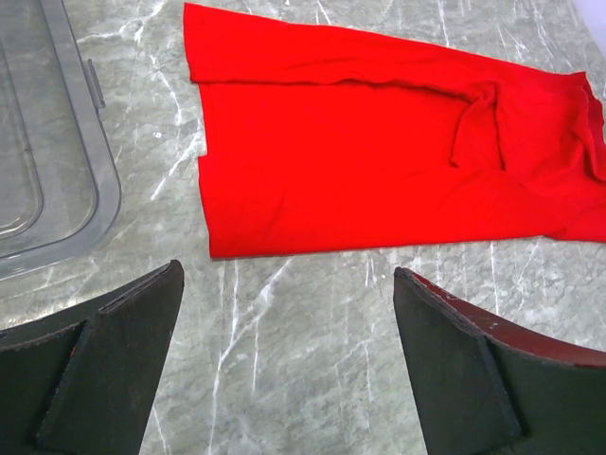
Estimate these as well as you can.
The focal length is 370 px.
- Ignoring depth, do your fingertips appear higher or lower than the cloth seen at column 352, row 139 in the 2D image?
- lower
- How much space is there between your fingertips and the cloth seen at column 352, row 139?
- roughly 11.5 inches
